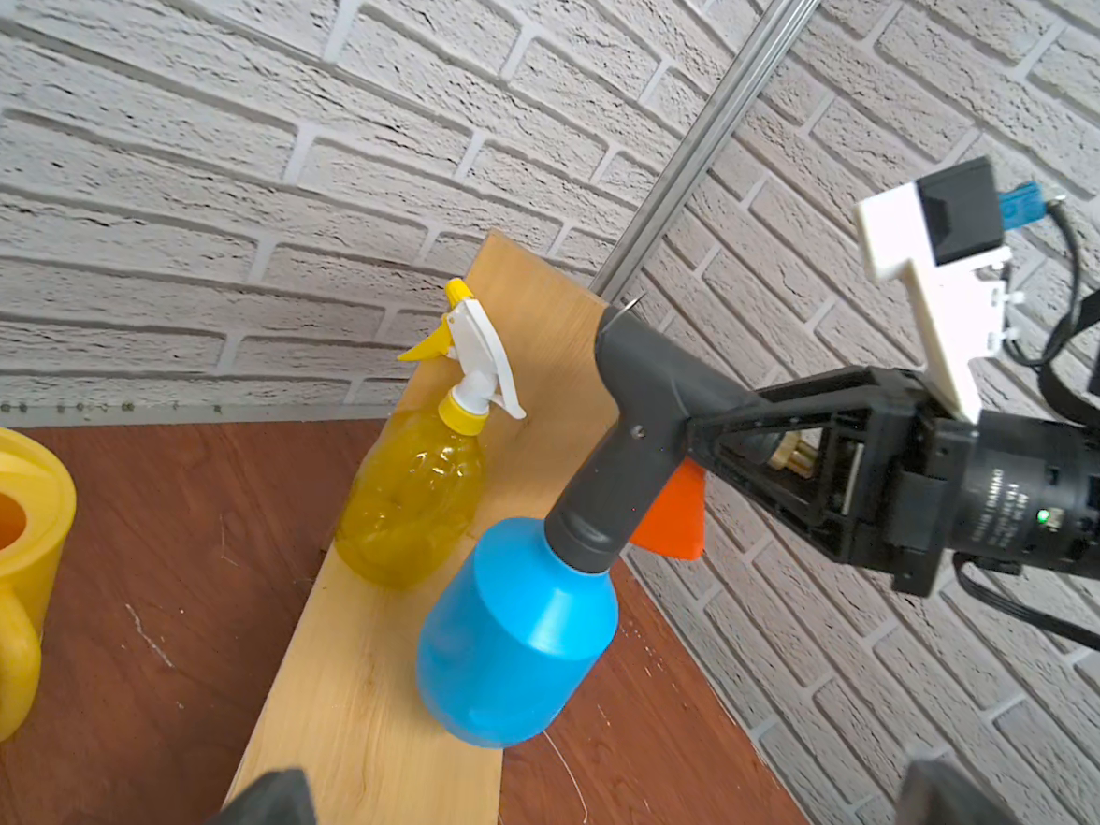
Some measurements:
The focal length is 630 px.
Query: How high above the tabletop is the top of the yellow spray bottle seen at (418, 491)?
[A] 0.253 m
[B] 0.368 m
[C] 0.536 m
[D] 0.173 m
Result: [A] 0.253 m
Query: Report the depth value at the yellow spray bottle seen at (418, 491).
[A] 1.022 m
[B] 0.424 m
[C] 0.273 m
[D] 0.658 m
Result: [B] 0.424 m
